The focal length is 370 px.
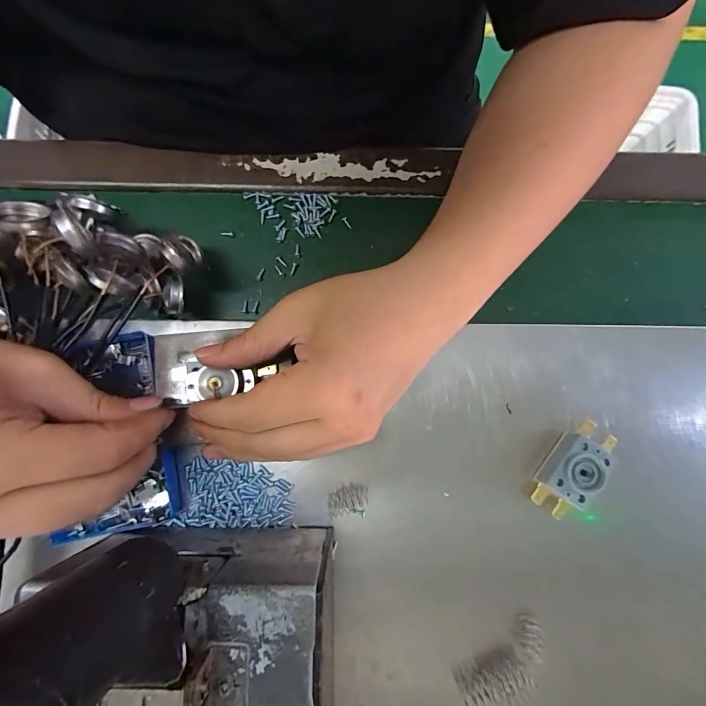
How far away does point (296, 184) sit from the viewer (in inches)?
10.94

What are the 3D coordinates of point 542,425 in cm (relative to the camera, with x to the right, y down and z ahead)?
(12.0, 4.6, 23.8)

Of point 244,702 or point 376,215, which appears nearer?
point 244,702

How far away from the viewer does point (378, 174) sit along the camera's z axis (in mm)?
280

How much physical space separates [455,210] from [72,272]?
0.217 m

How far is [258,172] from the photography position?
28.0cm

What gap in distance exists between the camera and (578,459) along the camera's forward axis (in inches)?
8.49

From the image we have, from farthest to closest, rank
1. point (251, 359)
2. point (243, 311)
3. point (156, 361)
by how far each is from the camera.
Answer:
point (243, 311), point (156, 361), point (251, 359)

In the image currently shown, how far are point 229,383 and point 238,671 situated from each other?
121mm

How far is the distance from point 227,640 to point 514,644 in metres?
0.176

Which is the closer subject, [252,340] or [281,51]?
[252,340]

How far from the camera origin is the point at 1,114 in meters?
1.038

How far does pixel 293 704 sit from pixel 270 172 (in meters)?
0.305

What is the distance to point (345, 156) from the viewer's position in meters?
0.281

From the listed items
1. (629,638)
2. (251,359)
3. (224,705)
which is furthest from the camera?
(629,638)

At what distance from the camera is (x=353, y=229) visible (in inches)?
10.88

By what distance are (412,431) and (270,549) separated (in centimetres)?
11.3

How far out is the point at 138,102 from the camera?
0.250 meters

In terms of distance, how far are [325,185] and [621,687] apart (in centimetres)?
138.8

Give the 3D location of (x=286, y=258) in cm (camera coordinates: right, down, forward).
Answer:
(-4.8, -6.9, 27.3)

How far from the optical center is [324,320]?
182 millimetres

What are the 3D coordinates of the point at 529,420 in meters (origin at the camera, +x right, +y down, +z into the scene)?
(0.112, 0.043, 0.237)
